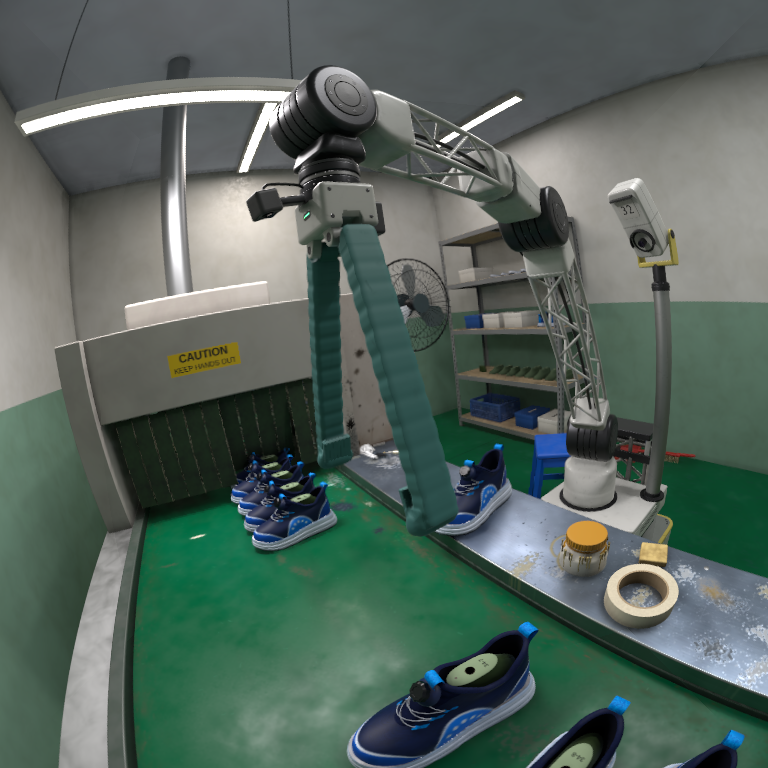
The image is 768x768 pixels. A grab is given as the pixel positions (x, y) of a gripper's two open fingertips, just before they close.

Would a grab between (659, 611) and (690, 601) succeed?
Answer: No

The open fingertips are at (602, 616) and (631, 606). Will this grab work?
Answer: Yes

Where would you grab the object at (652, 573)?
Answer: [[655, 601], [680, 607]]

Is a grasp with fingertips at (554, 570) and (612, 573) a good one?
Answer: No

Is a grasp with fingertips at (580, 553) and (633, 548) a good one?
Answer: No

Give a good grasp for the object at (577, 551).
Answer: [[557, 550], [611, 547]]

